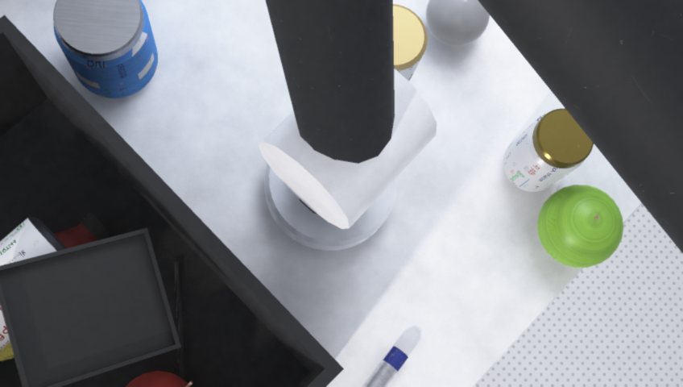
Report the depth value at the ball at (457, 21). Reply in plain English.
Answer: Around 87.8 centimeters.
Of the spot at pixel (534, 21) and the jar at (546, 151), which lies nearer to the camera? Reply in plain English.
Answer: Pretty sure it's the spot at pixel (534, 21).
i need the depth for the spot at pixel (464, 96)
Reply in plain English.
Answer: The depth is 92.5 centimeters.
At what distance from the camera does the spot at pixel (583, 65) appear? Reply in plain English.
Answer: I'd say 33.8 centimeters.
What distance separates the spot at pixel (490, 75) from the camera? Reply in plain English.
Answer: Close to 93.3 centimeters.
Which of these is closer to the viewer: the spot at pixel (562, 378) or the spot at pixel (162, 32)? Reply in plain English.
Answer: The spot at pixel (162, 32) sits closer.
